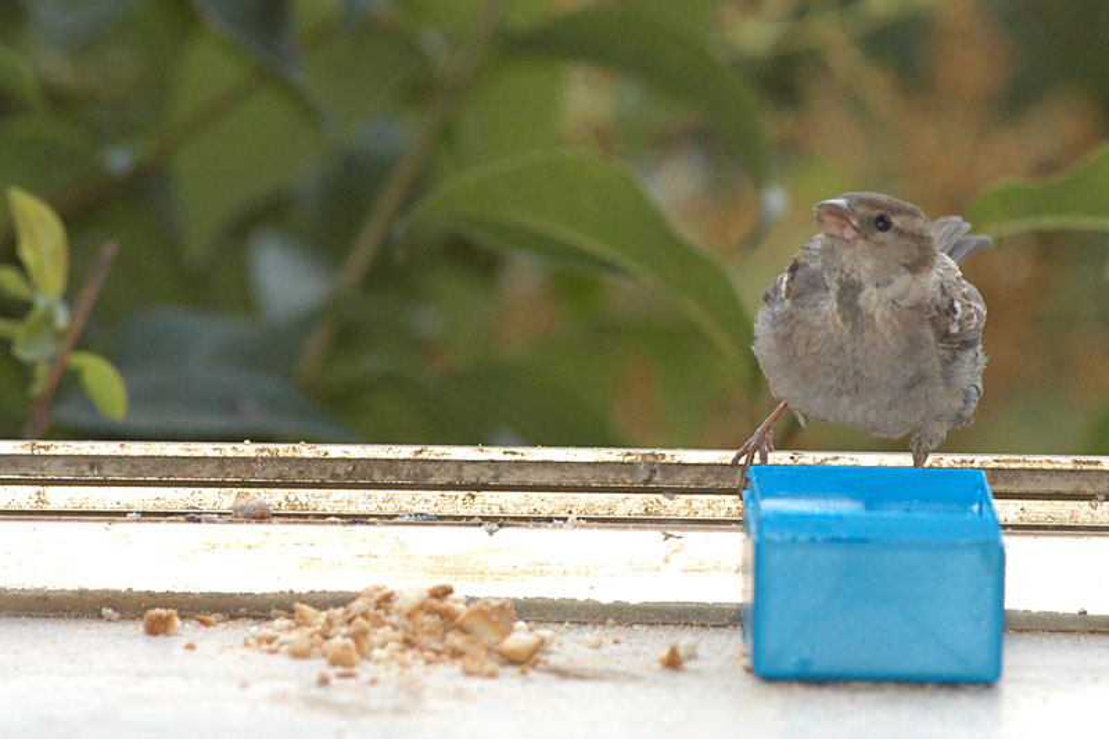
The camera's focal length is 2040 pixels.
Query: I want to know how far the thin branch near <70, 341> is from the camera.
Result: It's 69.5 centimetres away.
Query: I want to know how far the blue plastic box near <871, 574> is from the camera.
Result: It's 54.9 centimetres away.
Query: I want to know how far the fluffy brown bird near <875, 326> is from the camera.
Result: It's 62.3 centimetres away.
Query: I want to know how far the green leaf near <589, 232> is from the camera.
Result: It's 78.4 centimetres away.
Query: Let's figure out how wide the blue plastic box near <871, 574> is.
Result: About 7.1 centimetres.
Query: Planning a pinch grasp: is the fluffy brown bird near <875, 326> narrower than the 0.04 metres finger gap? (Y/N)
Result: N
